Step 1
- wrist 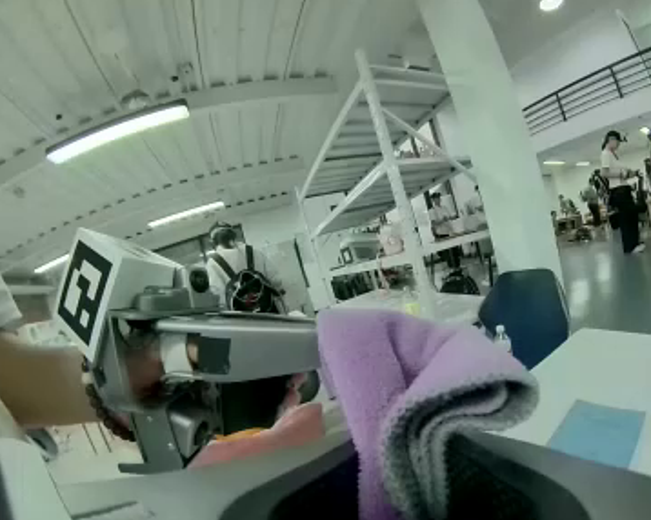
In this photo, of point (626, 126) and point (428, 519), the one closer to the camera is point (428, 519).
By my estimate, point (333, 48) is 220 centimetres from the camera.
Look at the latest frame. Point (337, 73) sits 256 centimetres from the camera.
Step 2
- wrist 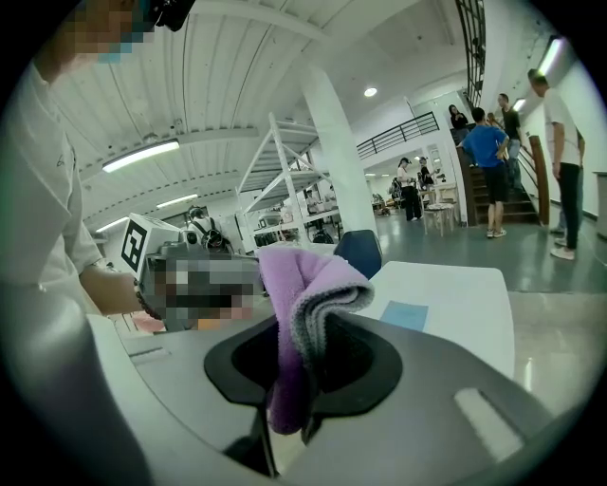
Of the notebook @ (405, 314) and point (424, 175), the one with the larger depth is point (424, 175).
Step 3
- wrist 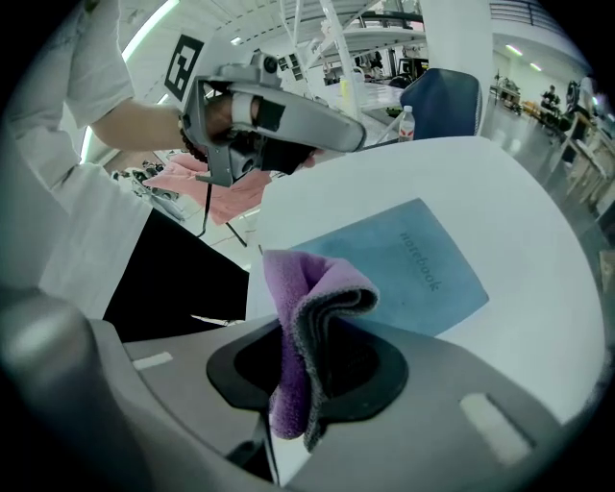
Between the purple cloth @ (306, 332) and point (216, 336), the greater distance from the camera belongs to the purple cloth @ (306, 332).
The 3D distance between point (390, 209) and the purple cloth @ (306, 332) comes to 18 centimetres.
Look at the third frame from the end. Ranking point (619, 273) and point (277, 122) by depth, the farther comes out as point (277, 122).
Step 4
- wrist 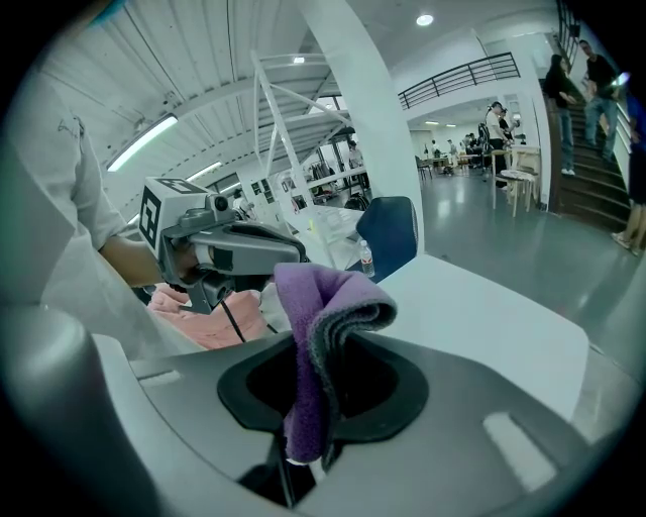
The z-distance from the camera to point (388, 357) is 7 centimetres.
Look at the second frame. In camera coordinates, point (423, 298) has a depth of 44 centimetres.
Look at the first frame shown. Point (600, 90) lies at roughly 336 centimetres from the camera.
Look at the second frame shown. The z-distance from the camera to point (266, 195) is 163 centimetres.
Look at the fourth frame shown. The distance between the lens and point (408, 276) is 47 centimetres.
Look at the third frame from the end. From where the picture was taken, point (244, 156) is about 303 centimetres away.
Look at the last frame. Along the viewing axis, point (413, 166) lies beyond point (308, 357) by 69 centimetres.
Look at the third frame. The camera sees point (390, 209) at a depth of 18 centimetres.
